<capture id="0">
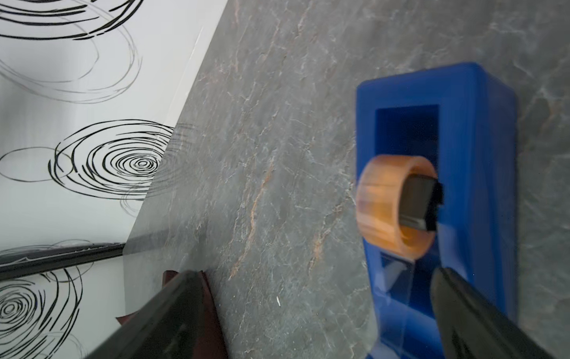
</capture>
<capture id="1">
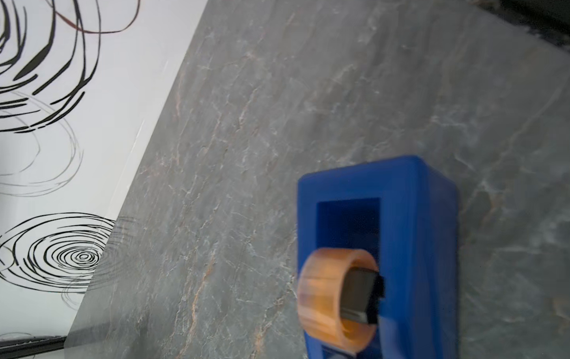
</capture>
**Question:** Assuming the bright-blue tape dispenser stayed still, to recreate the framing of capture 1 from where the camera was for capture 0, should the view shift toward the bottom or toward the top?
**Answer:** toward the top

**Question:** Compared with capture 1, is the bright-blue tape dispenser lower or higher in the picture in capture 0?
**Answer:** higher

